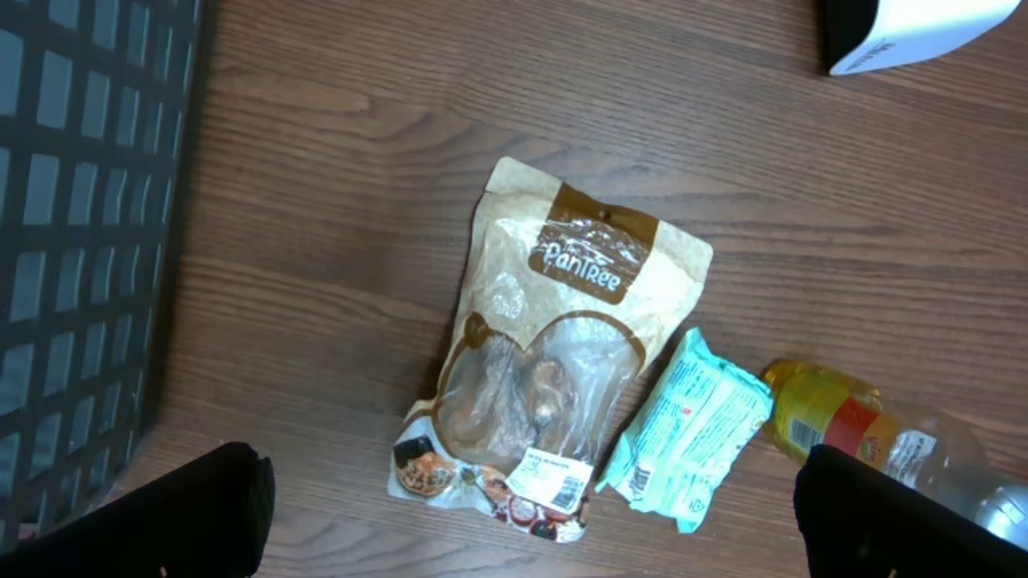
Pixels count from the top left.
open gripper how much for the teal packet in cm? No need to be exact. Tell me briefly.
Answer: Somewhere near 7 cm.
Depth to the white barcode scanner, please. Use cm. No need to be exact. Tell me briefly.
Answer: Looks like 29 cm.
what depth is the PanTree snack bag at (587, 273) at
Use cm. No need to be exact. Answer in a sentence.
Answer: The depth is 33 cm.
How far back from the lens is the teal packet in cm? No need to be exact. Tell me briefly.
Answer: 34 cm.
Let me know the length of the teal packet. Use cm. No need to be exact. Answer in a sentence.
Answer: I'd guess 12 cm.
